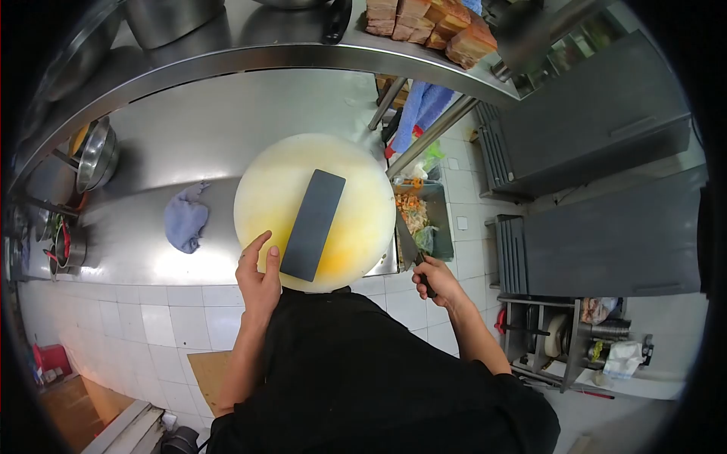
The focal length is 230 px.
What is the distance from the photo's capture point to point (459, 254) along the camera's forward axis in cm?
162.4

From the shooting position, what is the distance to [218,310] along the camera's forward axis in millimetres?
1172

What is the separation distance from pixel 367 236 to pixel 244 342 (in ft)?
1.087

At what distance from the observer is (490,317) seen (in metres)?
1.579

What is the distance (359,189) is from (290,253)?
0.207 m

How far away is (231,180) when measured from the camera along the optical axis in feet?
1.761

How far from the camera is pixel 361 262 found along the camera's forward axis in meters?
0.507

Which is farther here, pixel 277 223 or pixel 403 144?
pixel 403 144

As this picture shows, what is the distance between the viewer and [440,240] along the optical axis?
0.992 meters

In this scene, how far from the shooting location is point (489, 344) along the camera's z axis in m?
0.366

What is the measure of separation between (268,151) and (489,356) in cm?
62.6

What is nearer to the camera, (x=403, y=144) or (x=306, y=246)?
(x=306, y=246)

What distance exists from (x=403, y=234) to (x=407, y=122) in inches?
11.17

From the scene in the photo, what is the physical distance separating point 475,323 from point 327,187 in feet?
1.326

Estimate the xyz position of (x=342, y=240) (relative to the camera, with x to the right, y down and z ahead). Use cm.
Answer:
(-3.7, 0.1, 49.5)

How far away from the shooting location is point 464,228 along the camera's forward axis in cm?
164.7

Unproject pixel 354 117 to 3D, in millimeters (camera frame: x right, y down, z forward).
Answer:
(-16, -380, 652)

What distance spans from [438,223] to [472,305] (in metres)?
0.627

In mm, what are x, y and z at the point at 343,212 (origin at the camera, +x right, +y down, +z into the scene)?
(-34, -60, 498)

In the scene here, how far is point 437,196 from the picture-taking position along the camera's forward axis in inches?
38.70
